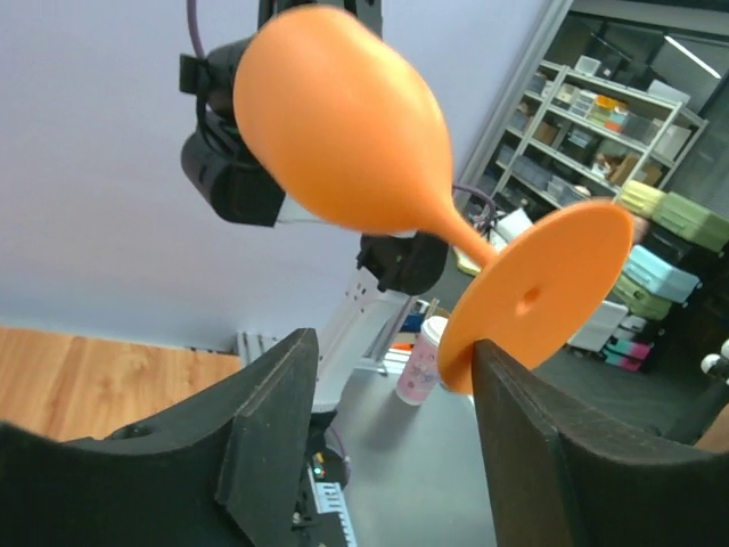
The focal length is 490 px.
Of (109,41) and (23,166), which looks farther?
(23,166)

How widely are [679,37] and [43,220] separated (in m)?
5.13

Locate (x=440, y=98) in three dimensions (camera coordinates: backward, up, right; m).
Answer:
(-0.812, 0.290, 0.127)

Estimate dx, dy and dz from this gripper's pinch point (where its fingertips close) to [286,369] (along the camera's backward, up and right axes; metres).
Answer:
(0.035, -0.002, -0.026)

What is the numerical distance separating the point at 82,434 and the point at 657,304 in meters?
3.94

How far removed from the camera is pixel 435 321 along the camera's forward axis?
927 millimetres

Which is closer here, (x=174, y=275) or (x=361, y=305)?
(x=361, y=305)

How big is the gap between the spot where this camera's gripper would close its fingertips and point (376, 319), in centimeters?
44.5

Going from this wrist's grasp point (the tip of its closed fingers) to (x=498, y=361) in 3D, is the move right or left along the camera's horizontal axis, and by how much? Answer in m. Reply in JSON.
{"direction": "right", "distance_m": 0.024}

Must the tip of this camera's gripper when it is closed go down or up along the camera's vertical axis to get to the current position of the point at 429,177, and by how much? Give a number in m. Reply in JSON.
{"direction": "up", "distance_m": 0.056}

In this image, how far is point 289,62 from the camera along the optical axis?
7.73 inches

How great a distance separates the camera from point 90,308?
84.4cm

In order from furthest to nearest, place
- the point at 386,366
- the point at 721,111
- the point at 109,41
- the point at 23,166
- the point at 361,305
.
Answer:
the point at 721,111
the point at 386,366
the point at 23,166
the point at 109,41
the point at 361,305

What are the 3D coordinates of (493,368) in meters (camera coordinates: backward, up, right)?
(-0.114, -0.022, 0.031)

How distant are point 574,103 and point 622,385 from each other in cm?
265.2

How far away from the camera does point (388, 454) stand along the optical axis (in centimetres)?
83.4

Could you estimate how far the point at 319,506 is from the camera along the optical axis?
0.69 m

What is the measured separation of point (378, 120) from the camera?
0.595ft

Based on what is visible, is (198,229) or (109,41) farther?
(198,229)

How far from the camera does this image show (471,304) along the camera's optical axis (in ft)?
0.40

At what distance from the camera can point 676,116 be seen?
3780 millimetres

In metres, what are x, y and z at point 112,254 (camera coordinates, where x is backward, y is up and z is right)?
(-0.807, 0.030, -0.402)

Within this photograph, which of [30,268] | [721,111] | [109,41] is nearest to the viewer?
[109,41]

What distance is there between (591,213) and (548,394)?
5.3 centimetres

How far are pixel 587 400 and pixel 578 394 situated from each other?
66 millimetres

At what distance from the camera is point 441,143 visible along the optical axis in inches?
7.43

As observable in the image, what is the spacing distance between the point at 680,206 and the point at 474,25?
3456mm
